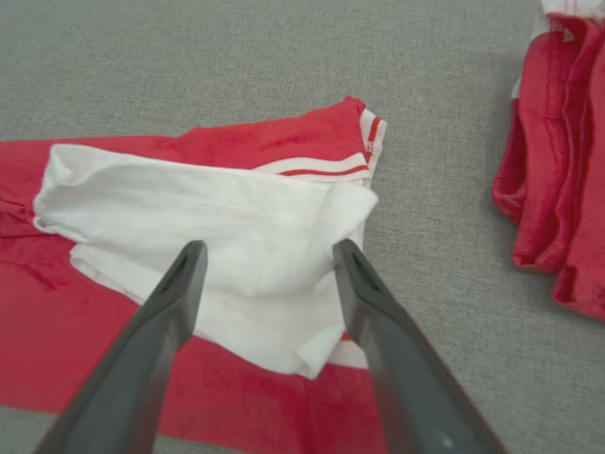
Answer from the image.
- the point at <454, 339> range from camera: 159 mm.
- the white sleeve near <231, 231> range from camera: 129 mm.
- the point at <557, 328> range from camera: 164 mm.
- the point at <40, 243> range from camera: 162 mm.
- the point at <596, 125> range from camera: 150 mm.
